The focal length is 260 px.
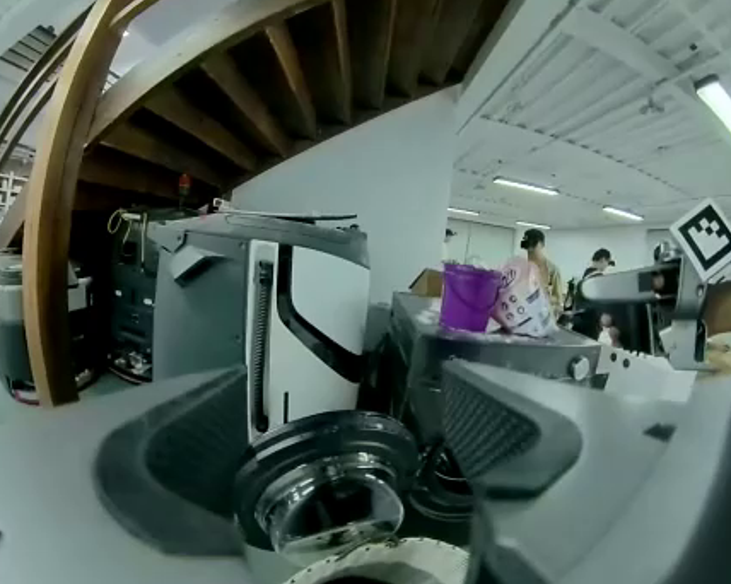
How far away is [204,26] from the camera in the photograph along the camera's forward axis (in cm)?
49.6

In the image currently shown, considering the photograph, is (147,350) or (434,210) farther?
(434,210)

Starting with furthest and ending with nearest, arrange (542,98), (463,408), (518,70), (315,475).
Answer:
(542,98)
(518,70)
(315,475)
(463,408)

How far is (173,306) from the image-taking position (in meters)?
0.605

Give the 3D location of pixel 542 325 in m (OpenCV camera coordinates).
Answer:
(0.494, 0.108, 0.666)

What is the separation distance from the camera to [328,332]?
72.5 centimetres

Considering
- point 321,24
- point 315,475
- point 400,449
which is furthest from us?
point 321,24

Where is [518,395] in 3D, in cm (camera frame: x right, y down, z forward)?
(4.6, 3.2, 7.2)

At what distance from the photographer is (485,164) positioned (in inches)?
135.25

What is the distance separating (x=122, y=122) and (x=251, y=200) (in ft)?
3.876

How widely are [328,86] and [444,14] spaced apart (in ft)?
2.567

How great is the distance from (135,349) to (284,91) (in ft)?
5.484

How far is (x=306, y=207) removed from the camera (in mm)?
1809

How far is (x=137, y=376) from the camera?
1.180 metres

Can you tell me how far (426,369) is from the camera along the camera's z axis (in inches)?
24.36

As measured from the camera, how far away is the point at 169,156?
1.039m

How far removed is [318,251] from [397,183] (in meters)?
1.420

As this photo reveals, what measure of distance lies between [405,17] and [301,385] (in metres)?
1.658

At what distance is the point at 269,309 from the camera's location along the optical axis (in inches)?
25.69

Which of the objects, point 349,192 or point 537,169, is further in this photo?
point 537,169

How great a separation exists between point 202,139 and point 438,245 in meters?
1.782

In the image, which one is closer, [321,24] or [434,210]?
[321,24]

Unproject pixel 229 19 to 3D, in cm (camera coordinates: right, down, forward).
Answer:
(-45.4, -91.0, 49.8)
